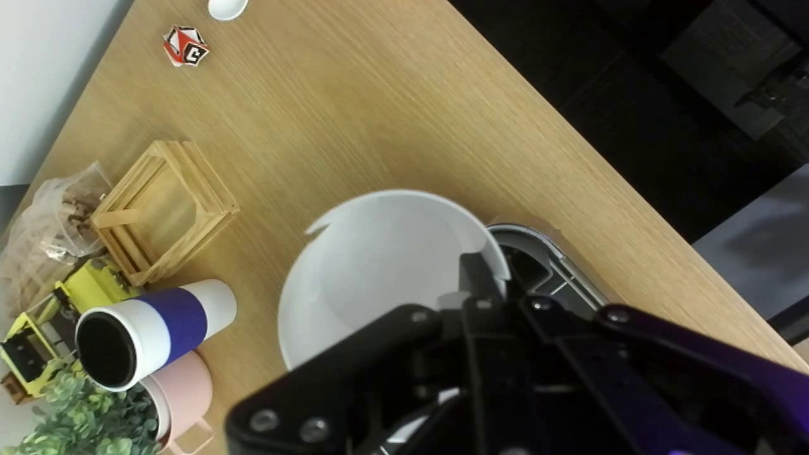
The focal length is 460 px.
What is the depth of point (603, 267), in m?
0.45
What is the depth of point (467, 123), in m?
0.47
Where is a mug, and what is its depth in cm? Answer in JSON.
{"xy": [136, 333], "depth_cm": 46.3}
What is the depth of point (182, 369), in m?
0.59
